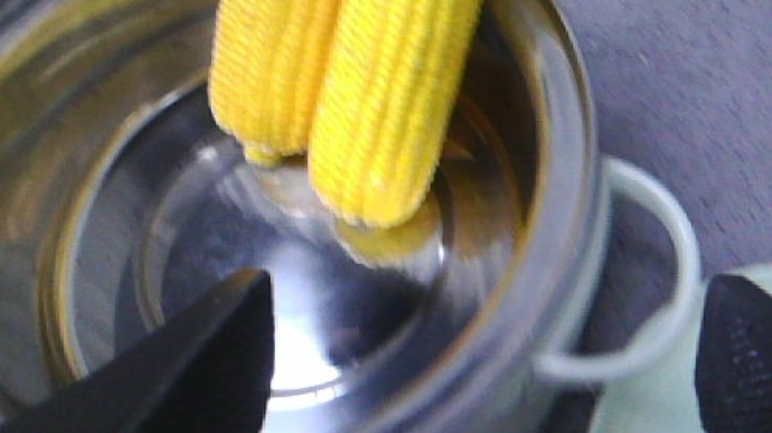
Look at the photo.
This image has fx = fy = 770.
Input: How much should the claw move across and up or down to aim at the pot?
Output: Left 25 millimetres, down 110 millimetres.
Input: Looking at this photo, what's the depth of the pot?
Output: Around 304 millimetres.
